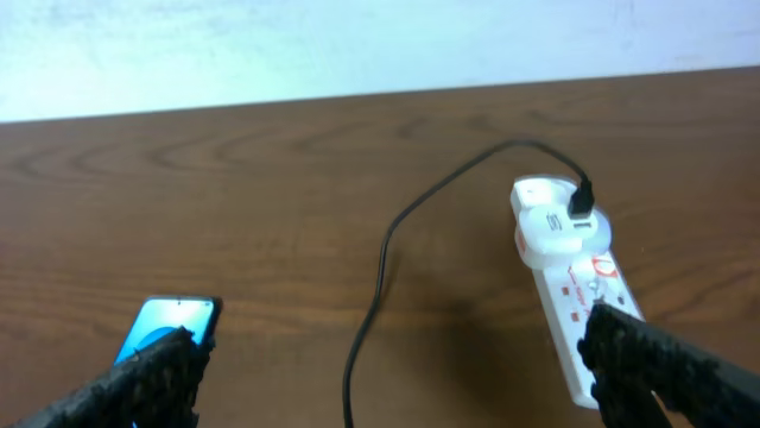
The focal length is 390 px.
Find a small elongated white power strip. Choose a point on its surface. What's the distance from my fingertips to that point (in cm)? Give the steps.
Where the fingertips would meet: at (375, 354), depth ~ 9.5 cm
Small elongated white power strip: at (563, 243), depth ~ 30.0 cm
Forward = object depth - fingertip depth = 30.0 - 9.5 = 20.5 cm
Right of the fingertips ~ 14.6 cm
Down from the fingertips ~ -1.1 cm
Straight-line distance = sqrt(forward**2 + right**2 + down**2) = sqrt(20.5**2 + 14.6**2 + (-1.1)**2) = 25.2 cm
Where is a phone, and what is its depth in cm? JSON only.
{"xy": [170, 313], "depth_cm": 34.5}
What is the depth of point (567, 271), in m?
0.316
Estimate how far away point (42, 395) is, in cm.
31.7
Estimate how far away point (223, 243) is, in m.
0.403
